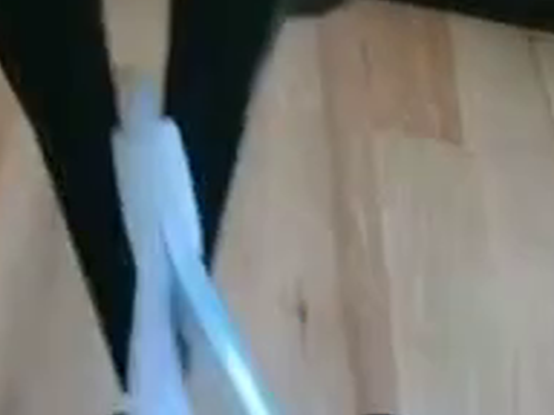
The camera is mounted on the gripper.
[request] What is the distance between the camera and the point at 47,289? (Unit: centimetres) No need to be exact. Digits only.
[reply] 30
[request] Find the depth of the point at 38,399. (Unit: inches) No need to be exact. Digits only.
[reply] 10
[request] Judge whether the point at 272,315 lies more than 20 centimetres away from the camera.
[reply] yep
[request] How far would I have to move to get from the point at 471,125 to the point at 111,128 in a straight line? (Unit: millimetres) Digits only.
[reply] 323
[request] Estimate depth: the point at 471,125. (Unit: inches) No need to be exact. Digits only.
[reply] 17
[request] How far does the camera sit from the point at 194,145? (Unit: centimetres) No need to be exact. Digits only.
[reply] 12
